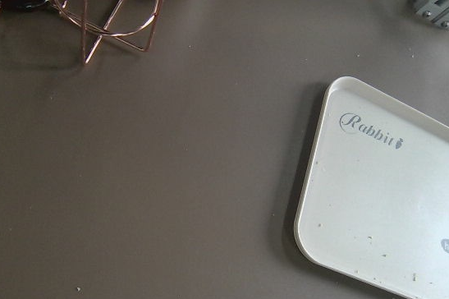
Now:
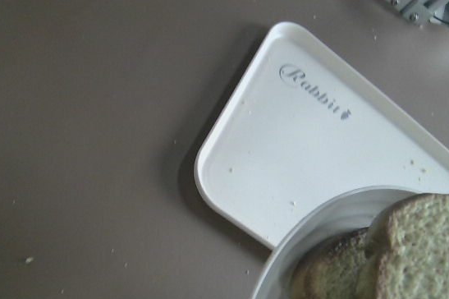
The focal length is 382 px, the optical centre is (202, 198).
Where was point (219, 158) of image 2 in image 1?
[309, 217]
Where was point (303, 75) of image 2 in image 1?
[359, 119]
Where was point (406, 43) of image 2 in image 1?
[440, 52]
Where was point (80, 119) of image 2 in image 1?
[205, 218]
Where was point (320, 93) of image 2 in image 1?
[375, 130]
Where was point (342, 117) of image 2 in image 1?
[397, 147]
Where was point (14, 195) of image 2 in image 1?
[179, 293]
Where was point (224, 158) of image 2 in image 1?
[313, 216]
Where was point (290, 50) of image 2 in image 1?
[344, 98]
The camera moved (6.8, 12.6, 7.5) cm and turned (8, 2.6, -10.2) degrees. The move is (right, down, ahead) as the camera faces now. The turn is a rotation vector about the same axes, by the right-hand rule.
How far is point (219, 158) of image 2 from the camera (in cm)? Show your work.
In image 1: (309, 217)
Lens distortion: small
Corrected for the turn = (309, 217) rotated by (-8, -2.6, 10.2) degrees = (283, 288)
Shift in y = 288 - 158 = 130 px
Pixels from centre = 288 - 198 = 90 px
Depth = (focal length * move down - pixels from centre * move ahead) / shift = (382 * 12.6 - 90 * 7.5) / 130 = (4813.2 - 675) / 130 = 4138.2 / 130 = 31.8 cm
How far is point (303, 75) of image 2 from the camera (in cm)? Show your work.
In image 1: (359, 119)
Lens distortion: small
Corrected for the turn = (359, 119) rotated by (-8, -2.6, 10.2) degrees = (344, 200)
Shift in y = 200 - 75 = 125 px
Pixels from centre = 200 - 198 = 2 px
Depth = (focal length * move down - pixels from centre * move ahead) / shift = (382 * 12.6 - 2 * 7.5) / 125 = (4813.2 - 15) / 125 = 4798.2 / 125 = 38.4 cm
